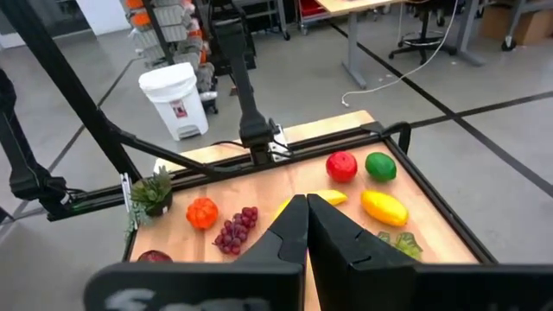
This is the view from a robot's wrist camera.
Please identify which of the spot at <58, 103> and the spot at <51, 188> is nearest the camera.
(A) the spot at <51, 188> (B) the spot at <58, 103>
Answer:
(A)
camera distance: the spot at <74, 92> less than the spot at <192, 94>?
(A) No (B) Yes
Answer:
(B)
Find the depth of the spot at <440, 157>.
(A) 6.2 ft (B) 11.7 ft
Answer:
(A)
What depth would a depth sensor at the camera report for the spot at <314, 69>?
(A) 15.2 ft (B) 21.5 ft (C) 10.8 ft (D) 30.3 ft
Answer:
(C)
